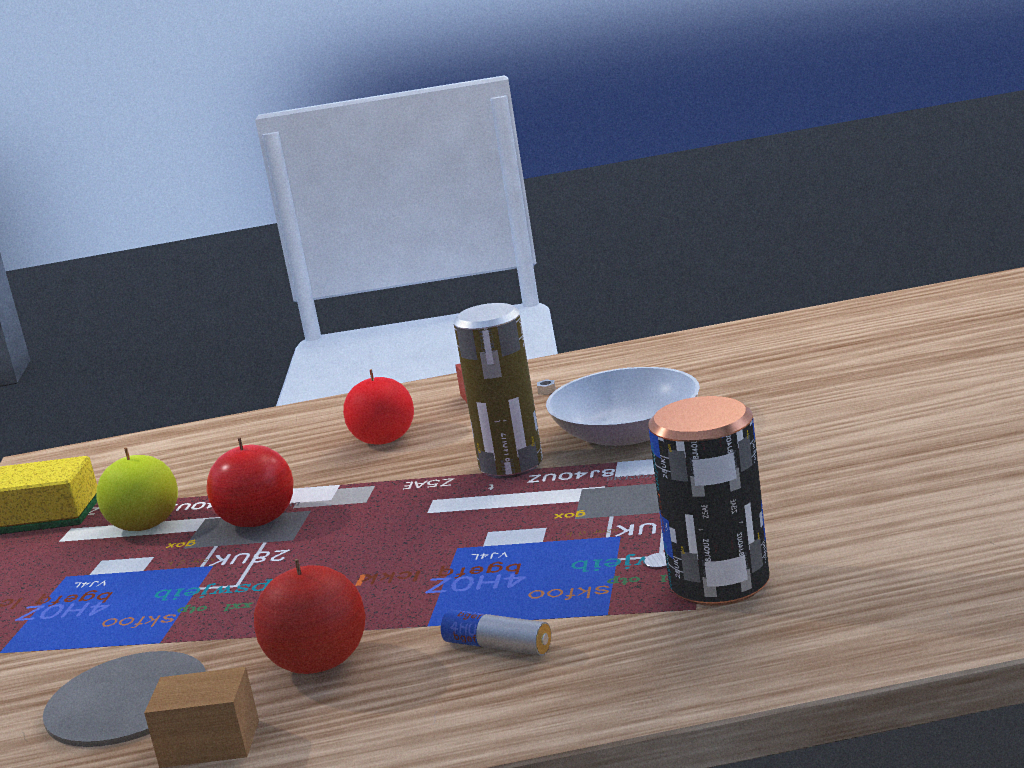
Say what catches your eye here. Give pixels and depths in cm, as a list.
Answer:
- coin (656,561): 102.0 cm
- can (709,499): 92.4 cm

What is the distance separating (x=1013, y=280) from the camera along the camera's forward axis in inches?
57.60

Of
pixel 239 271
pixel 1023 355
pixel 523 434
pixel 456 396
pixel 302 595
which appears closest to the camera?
pixel 302 595

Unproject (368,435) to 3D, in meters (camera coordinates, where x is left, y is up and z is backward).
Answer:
(0.124, -0.045, -1.286)

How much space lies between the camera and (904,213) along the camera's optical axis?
4422mm

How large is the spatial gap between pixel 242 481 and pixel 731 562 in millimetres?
407

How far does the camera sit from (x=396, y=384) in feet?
4.25

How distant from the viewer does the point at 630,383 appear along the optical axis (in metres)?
1.29

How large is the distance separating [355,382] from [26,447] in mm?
1657

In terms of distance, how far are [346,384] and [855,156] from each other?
3331mm

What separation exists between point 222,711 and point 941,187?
4141 mm

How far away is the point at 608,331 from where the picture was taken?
3812 millimetres

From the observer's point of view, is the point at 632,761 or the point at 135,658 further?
the point at 135,658

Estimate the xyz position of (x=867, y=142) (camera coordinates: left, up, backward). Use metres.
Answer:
(-1.285, 0.873, -5.371)

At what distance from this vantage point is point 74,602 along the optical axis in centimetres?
110.4

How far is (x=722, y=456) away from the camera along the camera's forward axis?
91.5cm

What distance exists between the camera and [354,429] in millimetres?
1290

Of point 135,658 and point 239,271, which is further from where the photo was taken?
point 239,271
